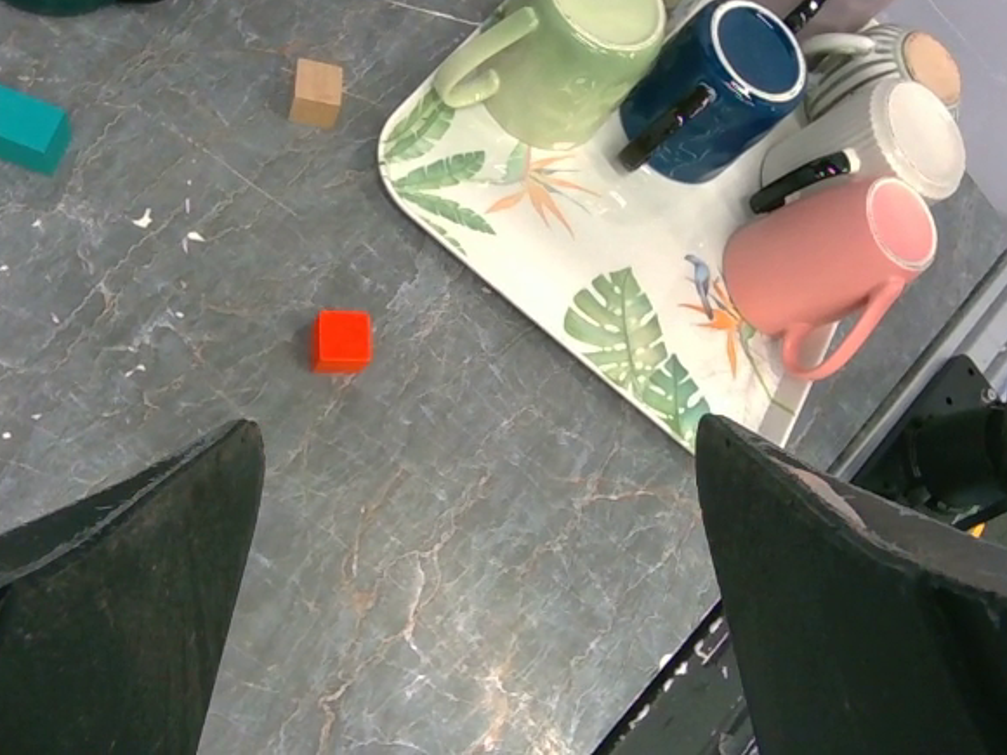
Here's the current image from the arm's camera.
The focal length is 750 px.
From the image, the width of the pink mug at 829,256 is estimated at 5 inches.
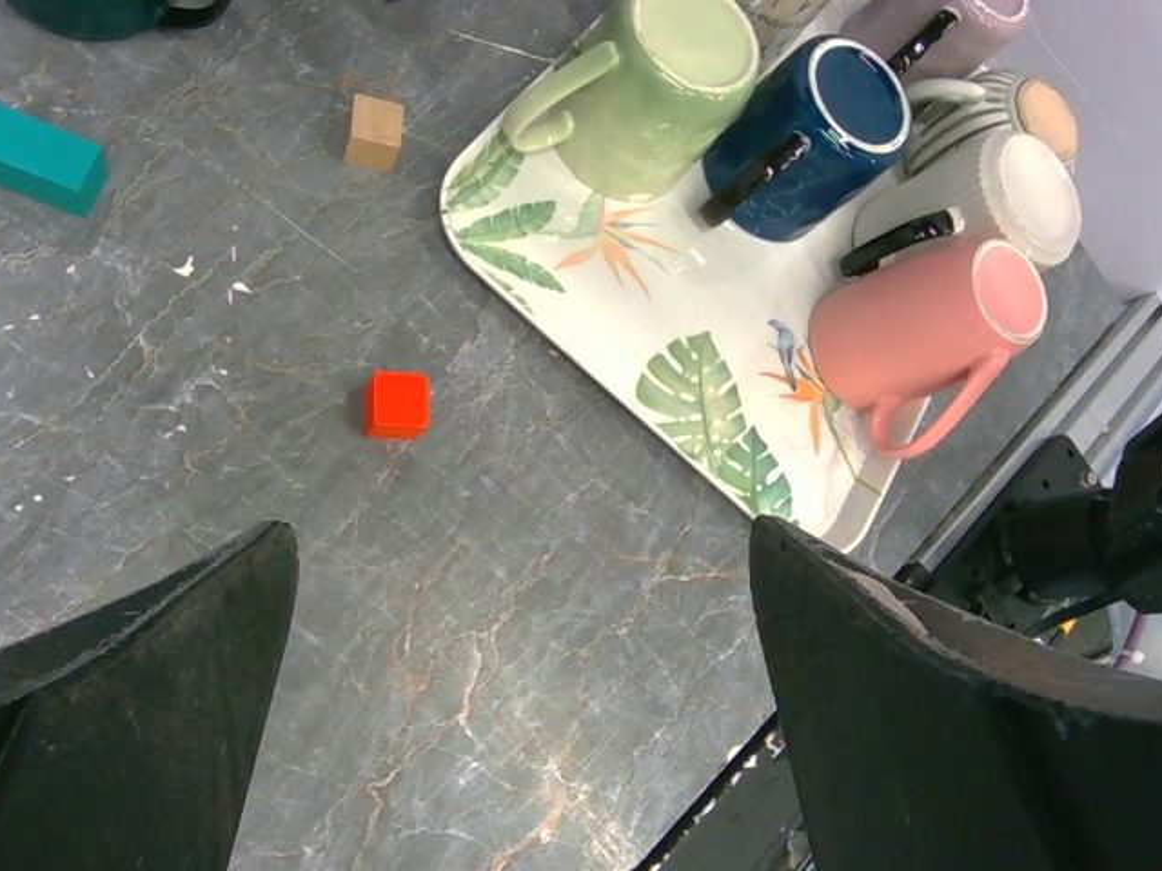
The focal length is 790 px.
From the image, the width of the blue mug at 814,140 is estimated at 3 inches.
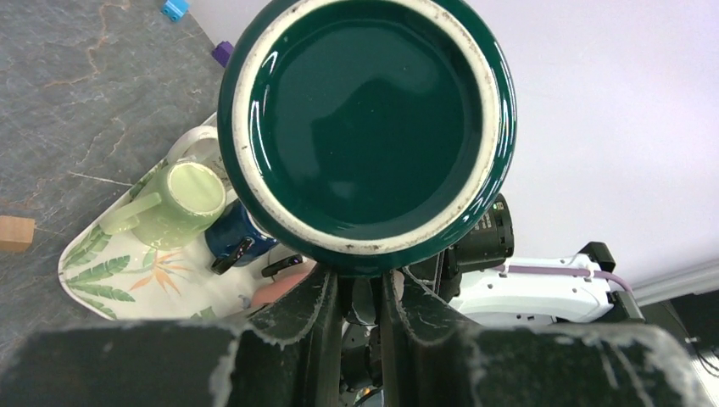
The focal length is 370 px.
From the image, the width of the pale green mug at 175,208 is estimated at 5 inches.
